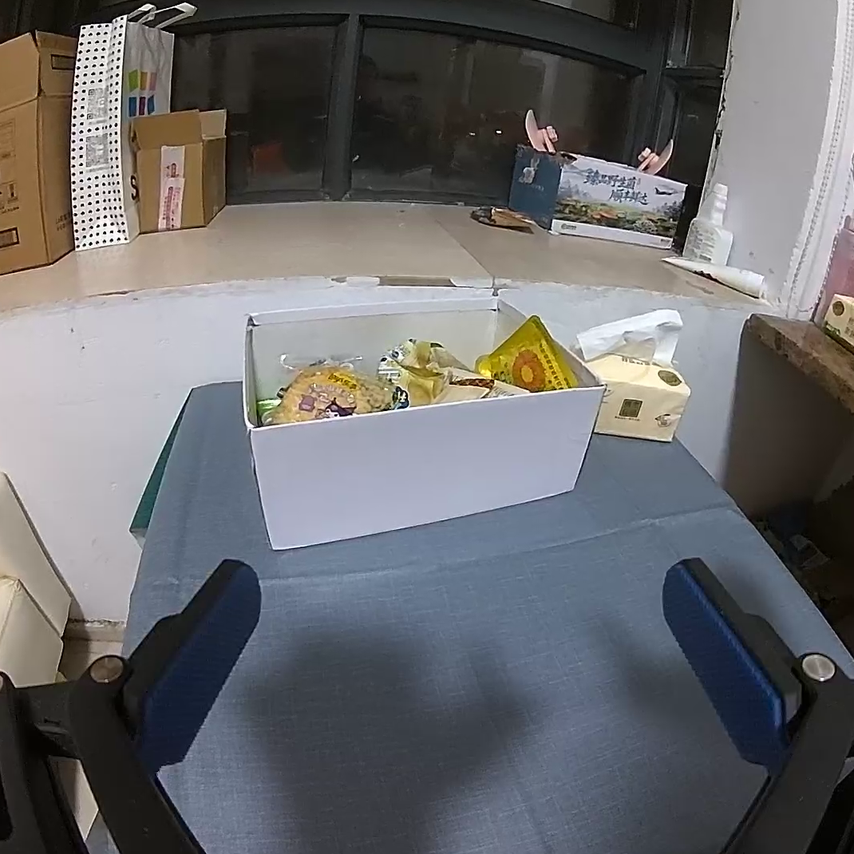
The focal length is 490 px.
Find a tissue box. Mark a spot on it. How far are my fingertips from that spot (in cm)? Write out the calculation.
Where the fingertips would meet: at (464, 548), depth ≈ 13.1 cm
Tissue box: at (644, 398), depth ≈ 52.7 cm
Forward = object depth − fingertip depth = 52.7 − 13.1 = 39.6 cm
Right of the fingertips ≈ 20.1 cm
Down from the fingertips ≈ -5.9 cm
Distance = √(forward² + right² + down²) = √(39.6² + 20.1² + (-5.9)²) = 44.8 cm
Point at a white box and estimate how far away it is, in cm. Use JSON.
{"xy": [387, 471], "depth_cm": 36.1}
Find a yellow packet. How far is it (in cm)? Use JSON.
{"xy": [529, 359], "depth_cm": 47.8}
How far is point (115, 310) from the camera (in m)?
0.466
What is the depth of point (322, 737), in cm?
24.7
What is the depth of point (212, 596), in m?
0.090
